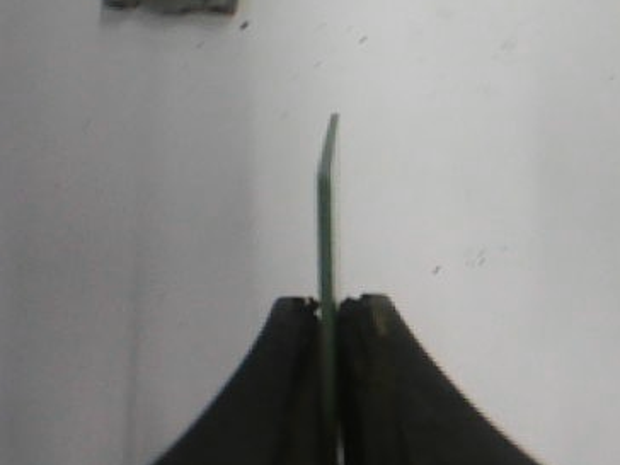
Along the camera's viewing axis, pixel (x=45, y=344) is 12.6 inches out.
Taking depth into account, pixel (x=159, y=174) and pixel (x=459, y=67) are 4.8 inches apart.
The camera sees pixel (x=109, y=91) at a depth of 13.0 inches.
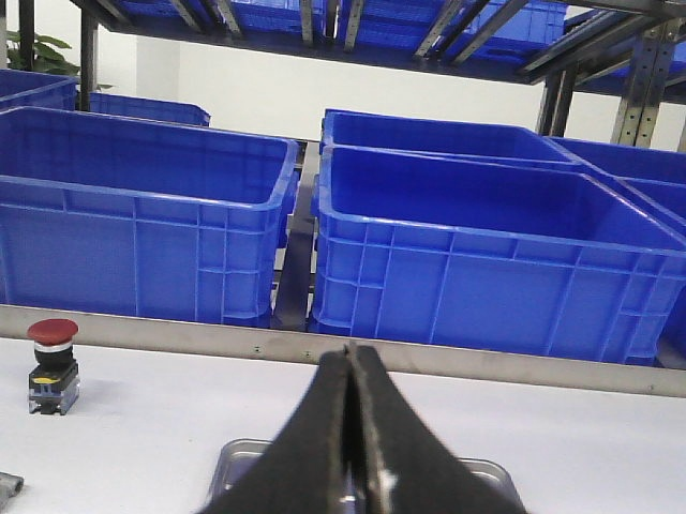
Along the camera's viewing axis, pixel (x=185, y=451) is 17.1 inches out.
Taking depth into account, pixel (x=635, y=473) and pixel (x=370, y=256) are 12.3 inches apart.
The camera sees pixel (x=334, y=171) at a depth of 32.7 inches.
